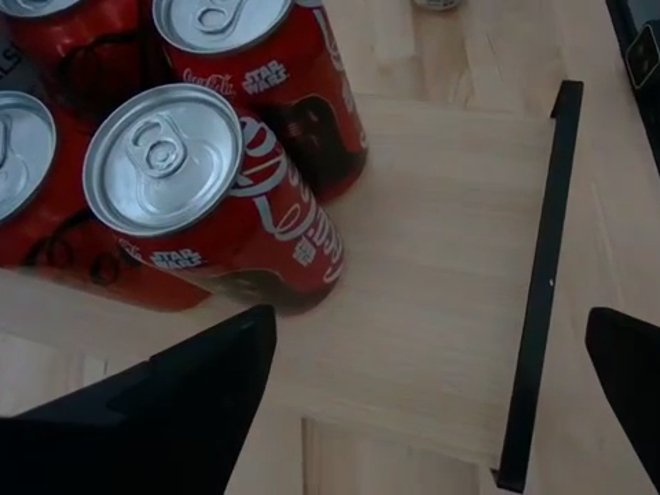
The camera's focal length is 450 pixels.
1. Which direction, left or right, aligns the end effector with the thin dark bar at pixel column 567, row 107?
right
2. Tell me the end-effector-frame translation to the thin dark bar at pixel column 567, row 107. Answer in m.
0.080 m to the right / 0.047 m up / 0.148 m forward
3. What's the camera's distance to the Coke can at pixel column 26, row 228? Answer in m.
roughly 0.147 m
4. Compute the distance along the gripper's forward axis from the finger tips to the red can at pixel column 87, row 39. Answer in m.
roughly 0.098 m
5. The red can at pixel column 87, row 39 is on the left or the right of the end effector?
left
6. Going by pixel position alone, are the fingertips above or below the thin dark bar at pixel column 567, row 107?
below
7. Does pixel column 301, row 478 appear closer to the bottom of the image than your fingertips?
yes
